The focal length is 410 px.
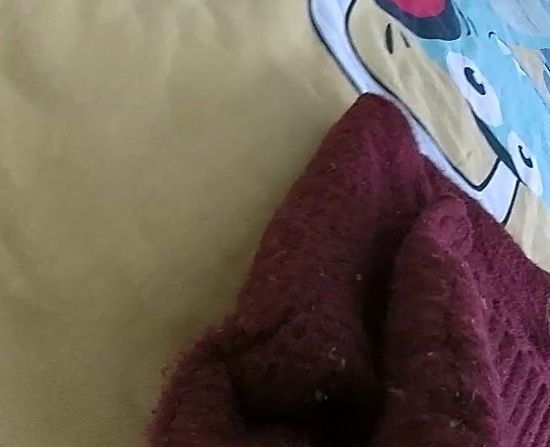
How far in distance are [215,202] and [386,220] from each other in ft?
0.222

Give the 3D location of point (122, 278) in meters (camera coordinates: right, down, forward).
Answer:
(-0.053, 0.017, 0.133)

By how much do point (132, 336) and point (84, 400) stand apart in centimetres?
2.7

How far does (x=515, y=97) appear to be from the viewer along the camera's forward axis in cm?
43.1

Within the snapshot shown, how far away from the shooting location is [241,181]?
0.573 ft

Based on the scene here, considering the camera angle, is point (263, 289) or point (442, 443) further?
point (263, 289)

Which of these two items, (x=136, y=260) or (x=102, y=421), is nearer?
(x=102, y=421)

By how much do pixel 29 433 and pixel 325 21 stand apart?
0.939 feet

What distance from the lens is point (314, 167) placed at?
0.165 metres

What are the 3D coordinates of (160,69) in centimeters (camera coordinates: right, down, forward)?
(-5.6, -7.4, 18.0)

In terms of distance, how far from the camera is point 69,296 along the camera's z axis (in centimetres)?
12.2

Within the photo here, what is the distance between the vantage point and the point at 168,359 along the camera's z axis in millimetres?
130

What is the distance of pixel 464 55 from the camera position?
38.3cm

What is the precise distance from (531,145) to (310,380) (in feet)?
1.431

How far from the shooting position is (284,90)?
0.215 meters

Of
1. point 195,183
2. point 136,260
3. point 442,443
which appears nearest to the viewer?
point 442,443

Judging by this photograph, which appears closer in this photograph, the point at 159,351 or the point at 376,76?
the point at 159,351

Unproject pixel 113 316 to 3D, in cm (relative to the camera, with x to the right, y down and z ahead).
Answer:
(-5.4, 2.8, 12.6)

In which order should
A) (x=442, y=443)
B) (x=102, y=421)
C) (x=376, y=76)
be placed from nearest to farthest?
(x=442, y=443)
(x=102, y=421)
(x=376, y=76)

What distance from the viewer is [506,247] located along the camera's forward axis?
23.1 centimetres

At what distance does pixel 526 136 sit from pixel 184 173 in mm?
396

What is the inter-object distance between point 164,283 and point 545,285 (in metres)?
0.248

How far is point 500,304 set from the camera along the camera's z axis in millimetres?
200
